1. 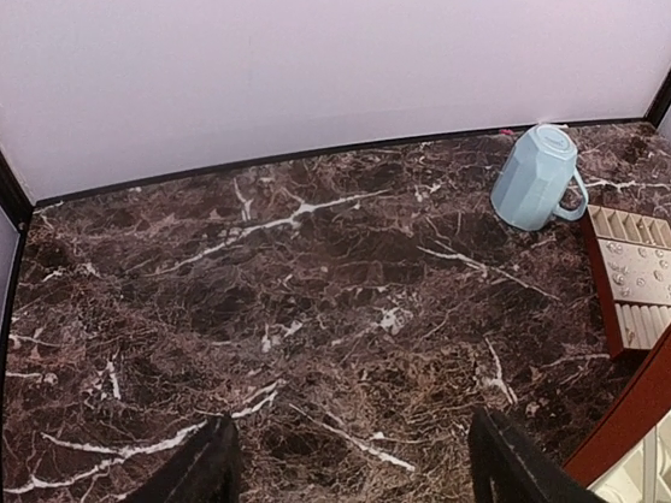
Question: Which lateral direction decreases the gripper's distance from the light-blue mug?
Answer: right

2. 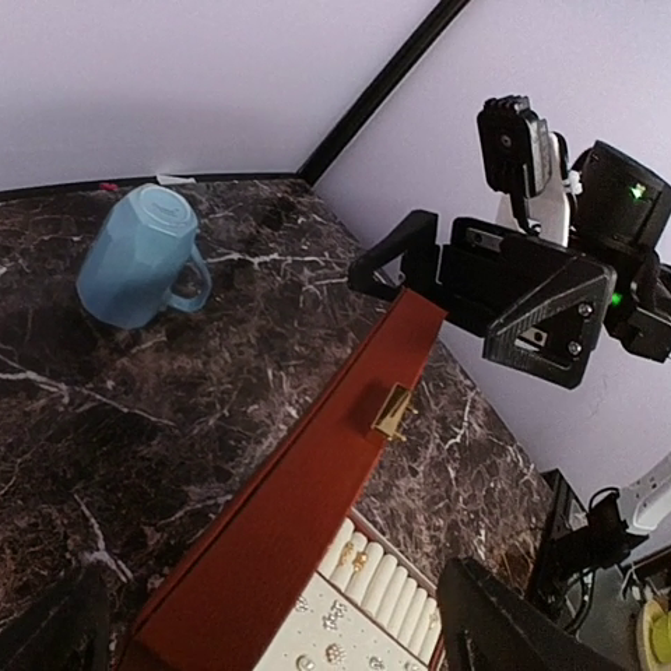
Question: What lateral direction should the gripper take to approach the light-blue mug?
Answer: left

